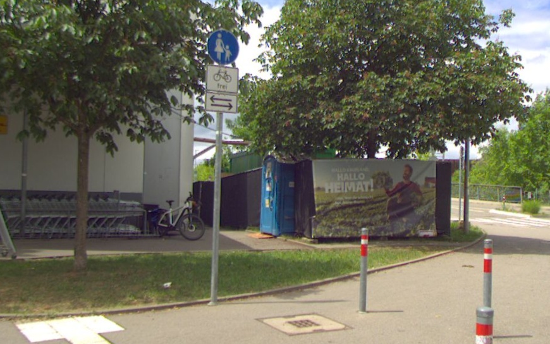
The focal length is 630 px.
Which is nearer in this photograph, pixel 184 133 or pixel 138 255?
pixel 138 255

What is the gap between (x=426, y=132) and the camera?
16118 mm

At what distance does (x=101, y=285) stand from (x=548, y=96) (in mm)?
48730

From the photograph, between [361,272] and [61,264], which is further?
[61,264]

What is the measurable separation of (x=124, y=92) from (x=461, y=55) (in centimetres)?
782

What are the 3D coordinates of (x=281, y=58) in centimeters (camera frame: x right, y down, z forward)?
(17, -308, 1781)

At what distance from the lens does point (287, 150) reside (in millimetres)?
17238

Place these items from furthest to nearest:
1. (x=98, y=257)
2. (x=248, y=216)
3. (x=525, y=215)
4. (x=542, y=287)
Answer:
(x=525, y=215)
(x=248, y=216)
(x=98, y=257)
(x=542, y=287)

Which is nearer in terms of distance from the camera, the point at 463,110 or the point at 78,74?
the point at 78,74

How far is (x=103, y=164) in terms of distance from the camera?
19.7 meters

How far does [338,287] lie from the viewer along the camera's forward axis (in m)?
8.56

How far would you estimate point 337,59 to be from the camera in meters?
17.3

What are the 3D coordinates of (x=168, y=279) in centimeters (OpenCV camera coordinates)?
(-152, 148, 897)

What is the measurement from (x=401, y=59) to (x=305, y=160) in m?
4.37

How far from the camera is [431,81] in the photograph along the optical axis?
13.8 metres

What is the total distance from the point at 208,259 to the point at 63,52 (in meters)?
4.45

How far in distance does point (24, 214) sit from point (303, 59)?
8.02m

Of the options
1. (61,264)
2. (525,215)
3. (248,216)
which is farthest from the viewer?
(525,215)

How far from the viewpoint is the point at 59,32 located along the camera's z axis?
7.58 m

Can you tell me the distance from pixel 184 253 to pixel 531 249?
7886 millimetres

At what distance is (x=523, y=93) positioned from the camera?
13.5 m

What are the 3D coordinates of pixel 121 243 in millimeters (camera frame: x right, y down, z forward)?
(-3658, 1646, 14999)

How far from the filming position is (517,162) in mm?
50718
